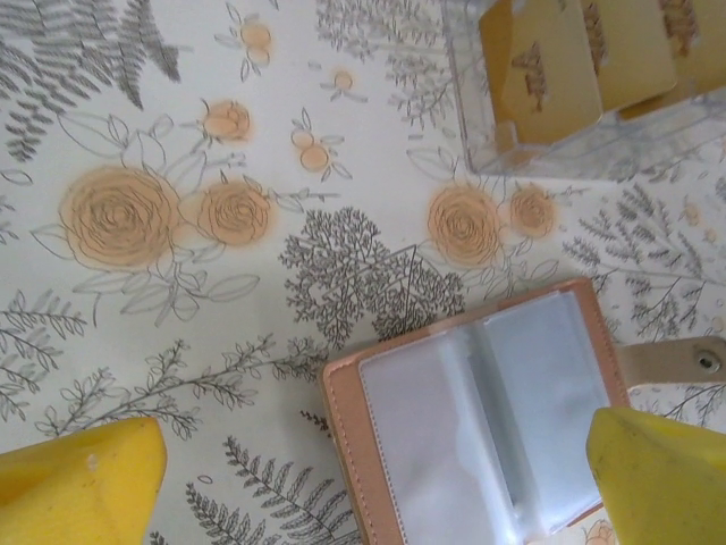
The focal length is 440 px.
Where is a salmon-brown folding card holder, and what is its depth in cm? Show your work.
Location: (459, 417)
Edge pixels: (500, 303), (571, 524)
Apparent span = √((571 − 500)² + (524 − 303)²) = 232 px
Actual span ≈ 10.1 cm
Distance = focal length × actual span / apparent span = 440 × 10.1 / 232 = 19.2 cm
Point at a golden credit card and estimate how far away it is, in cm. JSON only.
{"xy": [542, 82], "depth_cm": 20.2}
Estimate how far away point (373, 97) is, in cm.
21.0
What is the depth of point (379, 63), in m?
0.214
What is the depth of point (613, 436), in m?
0.085
